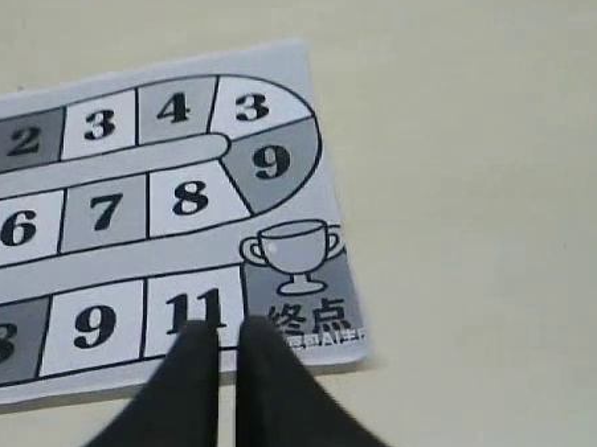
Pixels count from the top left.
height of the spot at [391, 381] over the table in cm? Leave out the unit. 0.0
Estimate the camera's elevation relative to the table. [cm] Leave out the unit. 24.8
